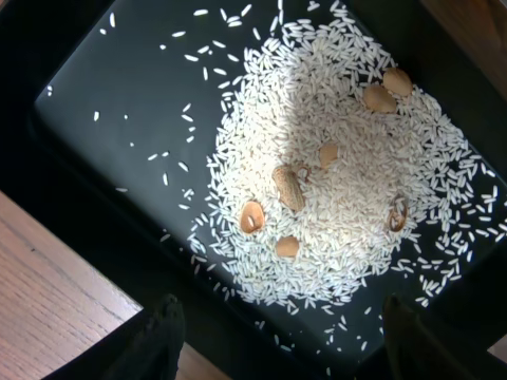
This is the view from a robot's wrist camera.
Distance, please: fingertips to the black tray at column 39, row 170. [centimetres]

15.7

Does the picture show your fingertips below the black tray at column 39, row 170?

yes

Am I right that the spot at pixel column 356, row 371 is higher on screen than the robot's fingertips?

no

